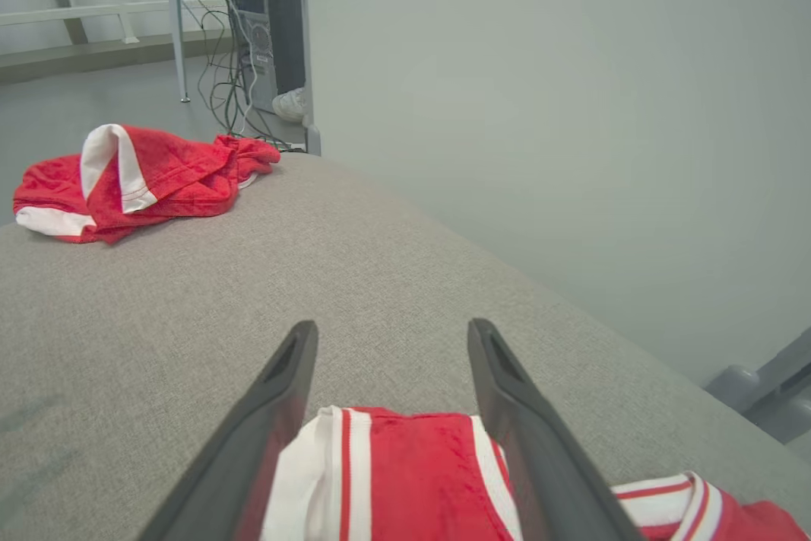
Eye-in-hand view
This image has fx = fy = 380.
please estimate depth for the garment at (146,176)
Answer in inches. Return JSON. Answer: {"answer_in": 13.2}
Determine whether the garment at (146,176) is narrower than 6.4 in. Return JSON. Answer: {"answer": true}
